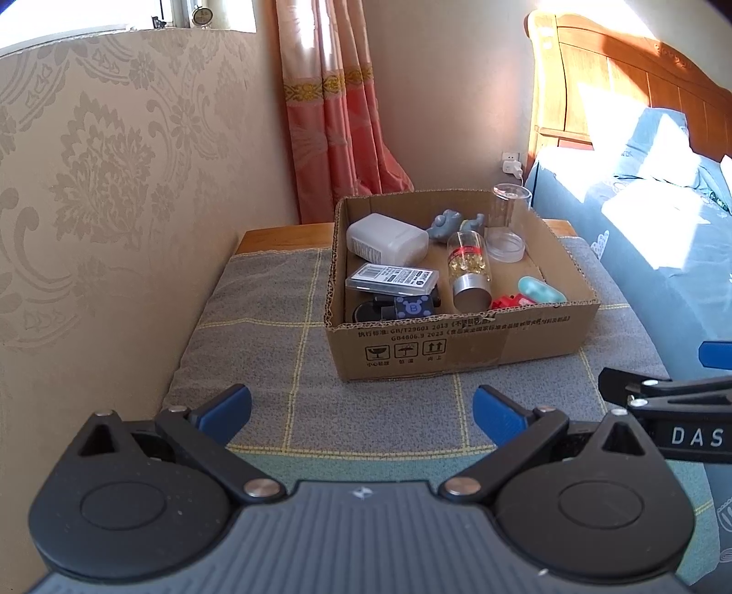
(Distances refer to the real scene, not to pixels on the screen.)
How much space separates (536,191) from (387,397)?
4.147 feet

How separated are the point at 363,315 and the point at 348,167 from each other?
0.678m

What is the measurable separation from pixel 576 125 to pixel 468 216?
1.106 metres

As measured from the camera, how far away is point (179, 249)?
365 millimetres

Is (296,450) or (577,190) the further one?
(577,190)

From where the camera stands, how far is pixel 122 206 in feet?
0.836

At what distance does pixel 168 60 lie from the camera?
28.0 cm

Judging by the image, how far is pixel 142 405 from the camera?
0.275 meters

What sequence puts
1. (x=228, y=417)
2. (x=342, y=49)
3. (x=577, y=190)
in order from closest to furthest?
(x=228, y=417), (x=342, y=49), (x=577, y=190)

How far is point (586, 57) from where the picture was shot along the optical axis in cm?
87.5

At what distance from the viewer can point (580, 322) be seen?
26.9 centimetres

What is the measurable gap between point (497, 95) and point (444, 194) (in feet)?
3.746

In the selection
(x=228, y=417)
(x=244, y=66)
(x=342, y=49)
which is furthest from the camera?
(x=342, y=49)

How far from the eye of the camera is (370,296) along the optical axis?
1.224 feet

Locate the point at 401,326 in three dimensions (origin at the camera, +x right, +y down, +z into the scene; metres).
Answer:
(0.031, 0.015, 0.261)

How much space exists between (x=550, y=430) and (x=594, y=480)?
2.6cm

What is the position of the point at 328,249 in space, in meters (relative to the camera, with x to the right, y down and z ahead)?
(-0.047, -0.081, 0.475)

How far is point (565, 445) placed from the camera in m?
0.079

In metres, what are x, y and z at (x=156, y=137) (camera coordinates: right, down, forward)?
(-0.226, -0.187, 0.294)

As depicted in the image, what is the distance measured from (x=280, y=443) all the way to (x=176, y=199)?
301 mm

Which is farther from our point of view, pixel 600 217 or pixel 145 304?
pixel 600 217

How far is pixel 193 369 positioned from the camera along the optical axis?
33.1 cm
